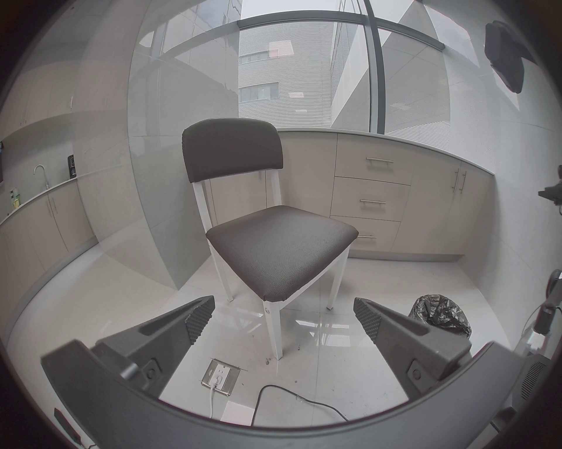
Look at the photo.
(1) Is the distance from the camera to the spot at (336,197) smaller than the distance from the camera to the spot at (345,155)? (Y/N)
Solution: N.
(2) Please identify which of the spot at (183,241) and the spot at (337,272) is nearest the camera. Tell me briefly.
Solution: That would be the spot at (337,272).
(3) Distance of the spot at (275,185) from the lens in metres? Tell me briefly.
Solution: Somewhere near 0.677m.
(4) What's the z-distance of the spot at (287,129) from the camera in metres? Tell me briefly.
Solution: About 0.688m.
(5) Camera-to-spot at (307,157) range in metres? Tell me briefly.
Solution: Approximately 0.738m.
(6) Could you tell me how far apart the spot at (307,157) and the spot at (183,241) really are in metres? Tell me briefly.
Solution: ~0.824m
